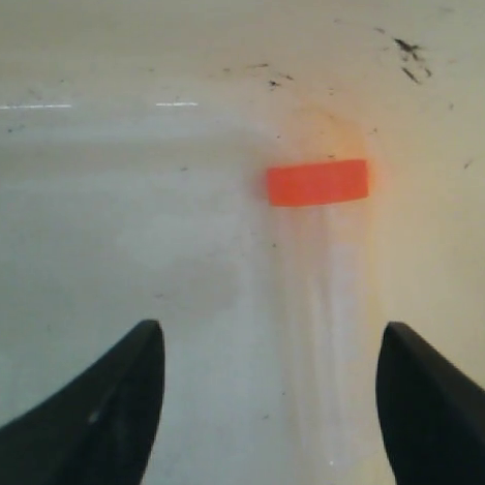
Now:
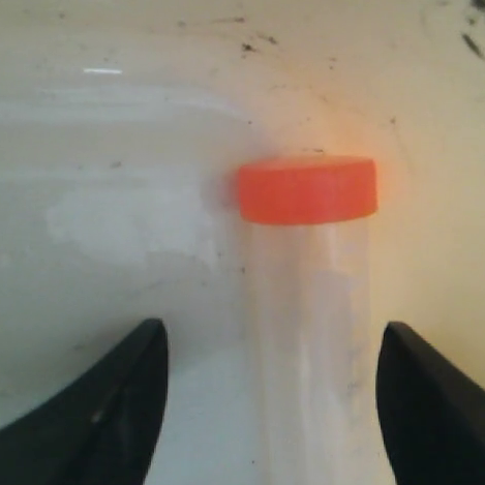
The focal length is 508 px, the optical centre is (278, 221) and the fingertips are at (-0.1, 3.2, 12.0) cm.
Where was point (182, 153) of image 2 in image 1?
[230, 162]
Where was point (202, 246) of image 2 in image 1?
[242, 227]
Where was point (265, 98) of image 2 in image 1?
[288, 119]
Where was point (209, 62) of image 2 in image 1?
[247, 95]
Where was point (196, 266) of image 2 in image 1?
[241, 240]
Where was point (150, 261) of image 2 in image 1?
[207, 237]
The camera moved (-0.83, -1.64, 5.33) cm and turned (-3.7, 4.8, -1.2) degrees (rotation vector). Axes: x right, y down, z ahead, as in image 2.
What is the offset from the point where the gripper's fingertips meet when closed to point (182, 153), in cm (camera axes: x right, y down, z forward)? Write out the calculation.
In image 1: (230, 162)
Lens distortion: small
Without the rotation = (230, 162) rotated by (3.7, -4.8, 1.2) degrees = (188, 126)
Disparity in y = 126 - 153 = -27 px
Pixels from centre = 126 - 221 = -95 px
Depth = (focal length · move down - pixels from centre · move ahead) / disparity = (508 · (-1.64) - (-95) · 5.33) / (-27) = (-833.12 - (-506.35)) / (-27) = -326.77 / (-27) = 12.1 cm
Right of the camera = (x - centre x) · depth / focal length = (182 - 278) · 12.1 / 508 = -2.3 cm
Down from the camera = (y - centre y) · depth / focal length = (153 - 221) · 12.1 / 508 = -1.6 cm
Offset = (right, down, depth) - fingertips = (-2.3, -1.6, 12.1) - (-0.1, 3.2, 12.0) = (-2.2, -4.8, 0.1) cm
Between the fingers? no
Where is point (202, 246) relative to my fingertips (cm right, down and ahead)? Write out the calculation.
In image 1: (242, 227)
Lens distortion: small
Without the rotation = (242, 227) rotated by (3.7, -4.8, 1.2) degrees = (199, 193)
Disparity in y = 193 - 246 = -53 px
Pixels from centre = 193 - 221 = -28 px
Depth = (focal length · move down - pixels from centre · move ahead) / disparity = (508 · (-1.64) - (-28) · 5.33) / (-53) = (-833.12 - (-149.24)) / (-53) = -683.88 / (-53) = 12.9 cm
Right of the camera = (x - centre x) · depth / focal length = (202 - 278) · 12.9 / 508 = -1.9 cm
Down from the camera = (y - centre y) · depth / focal length = (246 - 221) · 12.9 / 508 = 0.6 cm
Offset = (right, down, depth) - fingertips = (-1.9, 0.6, 12.9) - (-0.1, 3.2, 12.0) = (-1.8, -2.6, 0.9) cm
Between the fingers? no
